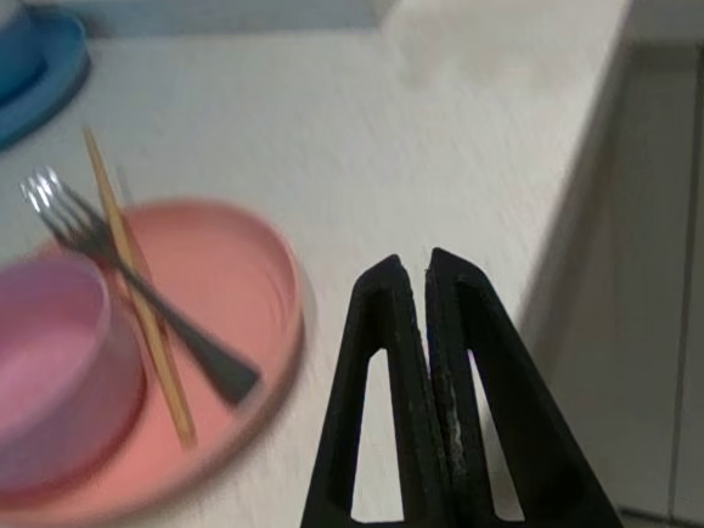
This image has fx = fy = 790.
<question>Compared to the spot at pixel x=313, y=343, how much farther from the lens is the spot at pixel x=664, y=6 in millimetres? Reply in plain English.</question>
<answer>It's 161mm farther away.</answer>
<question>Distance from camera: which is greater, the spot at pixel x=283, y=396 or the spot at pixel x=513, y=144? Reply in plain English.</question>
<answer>I'd go with the spot at pixel x=513, y=144.</answer>
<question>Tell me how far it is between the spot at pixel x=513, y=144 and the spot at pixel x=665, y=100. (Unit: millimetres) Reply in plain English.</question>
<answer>Somewhere around 201mm.</answer>
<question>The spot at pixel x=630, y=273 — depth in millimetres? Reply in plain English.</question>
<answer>Around 724mm.</answer>
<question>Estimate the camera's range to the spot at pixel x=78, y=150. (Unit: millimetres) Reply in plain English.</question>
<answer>It's 588mm away.</answer>
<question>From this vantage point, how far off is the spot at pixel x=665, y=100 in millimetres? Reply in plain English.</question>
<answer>597mm.</answer>
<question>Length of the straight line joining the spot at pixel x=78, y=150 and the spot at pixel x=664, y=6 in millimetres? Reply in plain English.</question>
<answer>It comes to 425mm.</answer>
